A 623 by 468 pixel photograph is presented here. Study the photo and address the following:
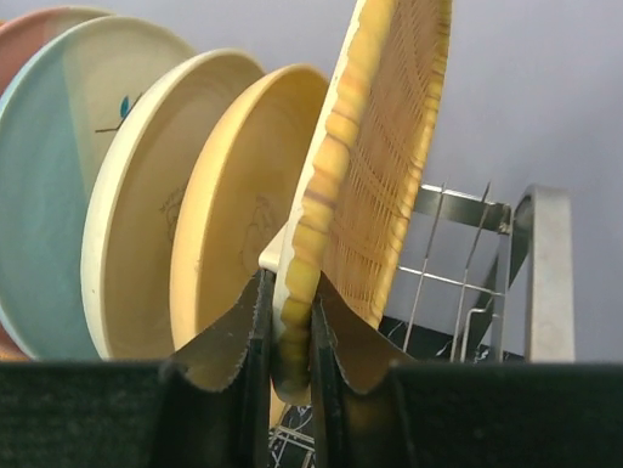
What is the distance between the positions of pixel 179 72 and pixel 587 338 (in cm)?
60.6

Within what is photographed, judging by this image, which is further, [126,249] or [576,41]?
[576,41]

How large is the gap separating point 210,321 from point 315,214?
0.354 feet

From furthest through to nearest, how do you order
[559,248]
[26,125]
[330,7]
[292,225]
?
1. [330,7]
2. [559,248]
3. [26,125]
4. [292,225]

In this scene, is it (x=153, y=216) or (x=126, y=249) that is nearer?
(x=126, y=249)

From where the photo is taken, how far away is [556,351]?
217 mm

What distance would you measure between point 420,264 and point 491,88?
9.97 inches

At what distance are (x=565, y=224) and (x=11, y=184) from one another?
28.1cm

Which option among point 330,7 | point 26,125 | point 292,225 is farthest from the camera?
point 330,7

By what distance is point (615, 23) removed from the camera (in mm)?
346

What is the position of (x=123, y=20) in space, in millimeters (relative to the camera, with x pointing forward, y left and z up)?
(243, 100, 113)

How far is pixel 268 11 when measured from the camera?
0.42 meters

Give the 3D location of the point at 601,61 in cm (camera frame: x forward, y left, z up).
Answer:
(36.7, -22.5, 13.4)

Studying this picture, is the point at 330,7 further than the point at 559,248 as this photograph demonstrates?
Yes

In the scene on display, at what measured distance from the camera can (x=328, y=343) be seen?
0.289 feet

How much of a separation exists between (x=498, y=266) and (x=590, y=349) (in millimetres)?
372

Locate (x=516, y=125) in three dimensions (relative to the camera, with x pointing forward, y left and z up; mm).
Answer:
(428, -184, 97)

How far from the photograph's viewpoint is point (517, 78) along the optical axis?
0.40 m

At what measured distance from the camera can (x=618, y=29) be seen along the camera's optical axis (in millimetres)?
348

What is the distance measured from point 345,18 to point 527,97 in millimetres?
170

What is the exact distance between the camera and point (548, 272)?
0.810 feet

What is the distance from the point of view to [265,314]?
105 millimetres

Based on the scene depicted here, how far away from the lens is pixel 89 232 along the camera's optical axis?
0.612 feet
